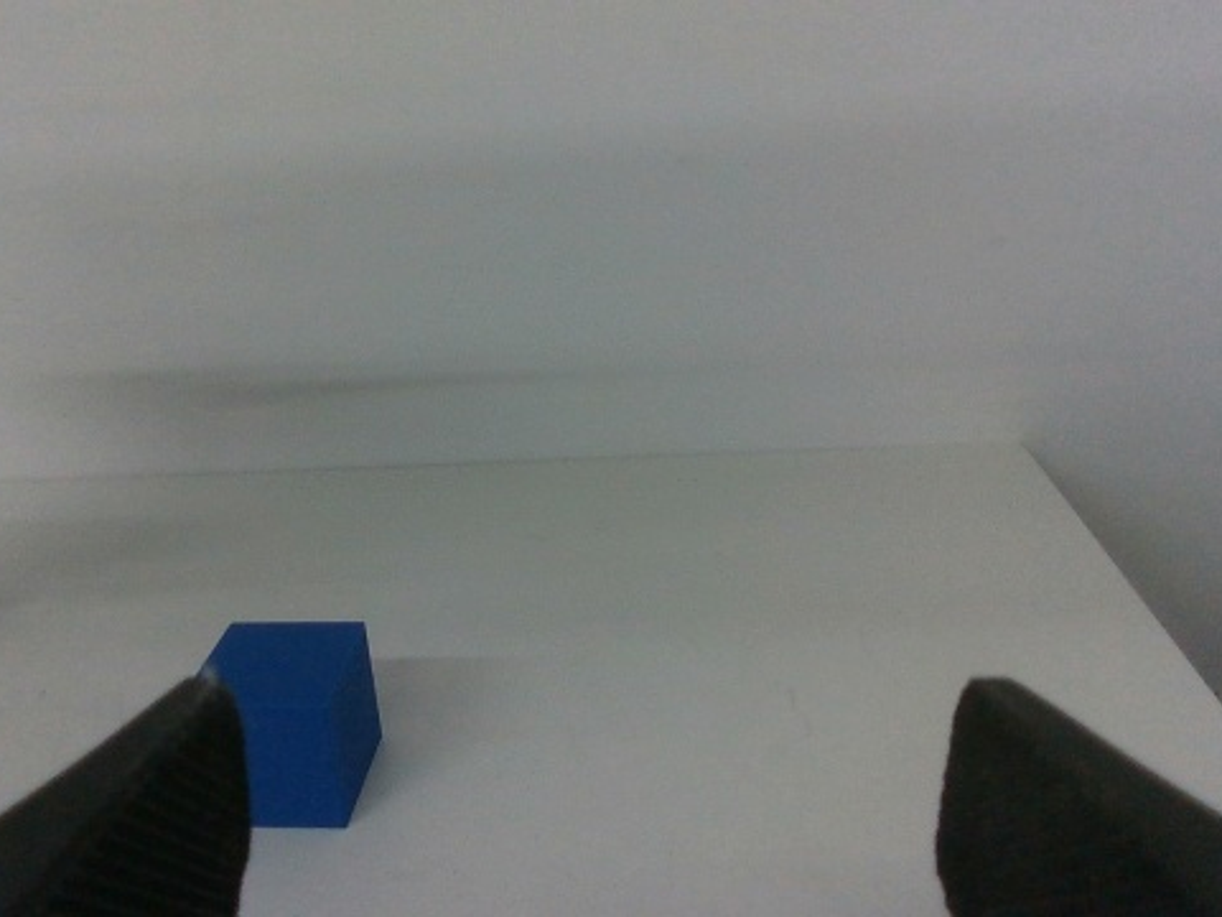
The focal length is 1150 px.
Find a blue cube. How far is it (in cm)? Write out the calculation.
Pixel: (294, 666)
Edges: (282, 621), (313, 826)
Size in the image = √((313 − 282)² + (826 − 621)²) = 207 px
Physical size ≈ 7.1 cm
Depth = focal length × physical size ÷ size in the image = 1150 × 7.1 ÷ 207 = 39.4 cm
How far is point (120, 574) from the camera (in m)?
0.569
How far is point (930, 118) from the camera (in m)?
0.569
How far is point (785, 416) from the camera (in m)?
0.636
